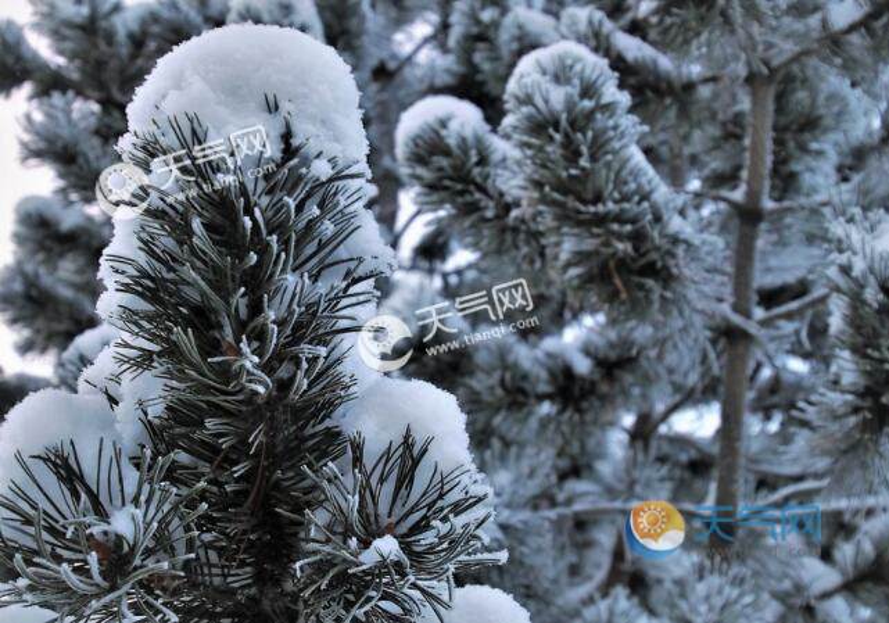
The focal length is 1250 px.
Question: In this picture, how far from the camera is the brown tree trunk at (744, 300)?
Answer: ~2.18 m.

